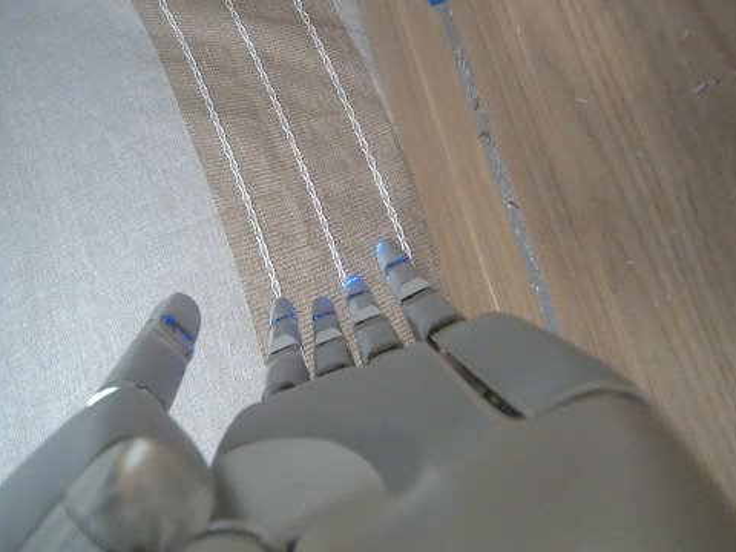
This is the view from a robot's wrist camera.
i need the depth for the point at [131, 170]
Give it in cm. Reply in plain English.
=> The depth of the point at [131, 170] is 54.6 centimetres.
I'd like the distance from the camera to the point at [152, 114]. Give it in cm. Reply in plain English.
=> The z-distance from the camera to the point at [152, 114] is 56.2 centimetres.
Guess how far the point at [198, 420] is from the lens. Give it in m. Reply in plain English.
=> Measured from the camera, the point at [198, 420] is 0.492 metres away.
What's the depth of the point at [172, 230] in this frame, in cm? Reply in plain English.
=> The point at [172, 230] appears at a camera distance of 53.4 centimetres.
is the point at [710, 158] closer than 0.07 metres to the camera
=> no
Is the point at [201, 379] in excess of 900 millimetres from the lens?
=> no
